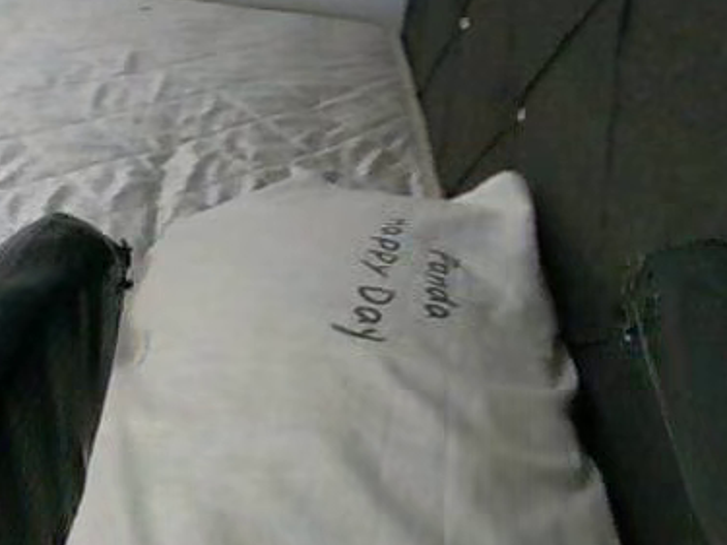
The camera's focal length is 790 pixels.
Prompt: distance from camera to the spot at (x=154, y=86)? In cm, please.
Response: That's 101.8 cm.

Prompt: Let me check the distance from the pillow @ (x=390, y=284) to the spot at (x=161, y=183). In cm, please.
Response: Estimated: 43.3 cm.

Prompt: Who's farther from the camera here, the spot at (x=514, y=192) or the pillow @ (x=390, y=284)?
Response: The spot at (x=514, y=192) is deeper.

